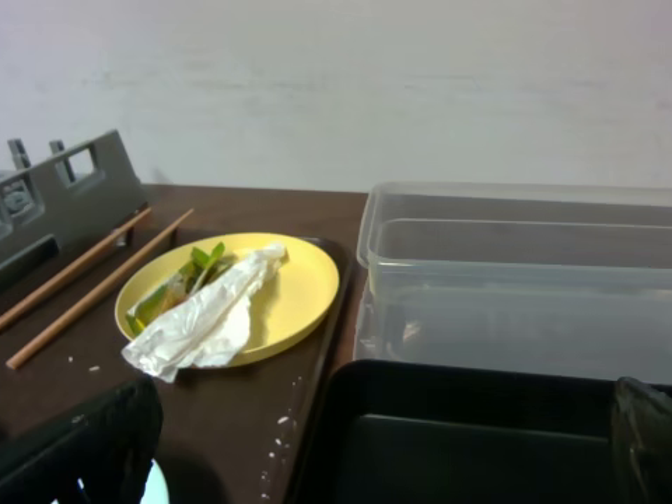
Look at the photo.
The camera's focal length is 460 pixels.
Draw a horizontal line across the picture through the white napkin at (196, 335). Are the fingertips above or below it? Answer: The fingertips appear below the white napkin at (196, 335) in the picture.
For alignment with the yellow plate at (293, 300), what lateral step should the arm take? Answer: Maybe 3.0 inches left.
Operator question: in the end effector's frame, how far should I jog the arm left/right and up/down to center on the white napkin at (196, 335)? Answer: Shift 5.1 inches left and 4.6 inches down.
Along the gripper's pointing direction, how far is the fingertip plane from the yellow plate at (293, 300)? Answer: About 10.7 inches, forward only.
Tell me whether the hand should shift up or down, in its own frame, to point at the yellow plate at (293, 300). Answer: Move down.
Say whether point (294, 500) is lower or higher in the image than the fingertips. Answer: Point (294, 500) is lower in the image.
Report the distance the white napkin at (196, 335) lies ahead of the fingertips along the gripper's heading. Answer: Close to 7.6 inches.
